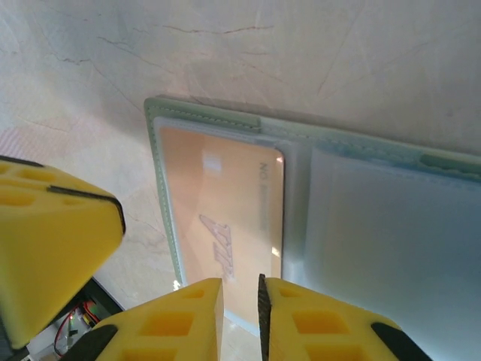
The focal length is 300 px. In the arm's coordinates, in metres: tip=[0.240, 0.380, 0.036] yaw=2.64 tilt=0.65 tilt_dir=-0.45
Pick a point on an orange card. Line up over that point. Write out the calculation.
Orange card: pixel (218, 203)
Where the gripper would land: (275, 256)
Error right in the image ≈ -0.026 m
Error up in the image ≈ 0.013 m
Image right, in the arm's axes = (cos(yaw), sin(yaw)) = (cos(2.64), sin(2.64)) = (-0.877, 0.481)
Image up, in the arm's axes = (-sin(yaw), cos(yaw)) = (-0.481, -0.877)
Move = error right × image right + error up × image up = -0.026 × (-0.877, 0.481) + 0.013 × (-0.481, -0.877) = (0.017, -0.024) m
Target = tip + move = (0.240, 0.380) + (0.017, -0.024) = (0.257, 0.356) m
Distance to move = √(0.017² + (-0.024)²) = 0.029 m
Lined up to begin with (within 0.02 m)? 0.029 ≥ 0.02, so no
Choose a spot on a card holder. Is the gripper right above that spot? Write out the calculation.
Card holder: pixel (203, 113)
Where the gripper would land: (275, 256)
Error right in the image ≈ -0.035 m
Error up in the image ≈ 0.046 m
Image right, in the arm's axes = (cos(yaw), sin(yaw)) = (cos(2.64), sin(2.64)) = (-0.877, 0.481)
Image up, in the arm's axes = (-sin(yaw), cos(yaw)) = (-0.481, -0.877)
Move = error right × image right + error up × image up = -0.035 × (-0.877, 0.481) + 0.046 × (-0.481, -0.877) = (0.009, -0.057) m
Target = tip + move = (0.240, 0.380) + (0.009, -0.057) = (0.249, 0.323) m
Distance to move = √(0.009² + (-0.057)²) = 0.058 m
Lined up (within 0.02 m)? 0.058 ≥ 0.02, so no
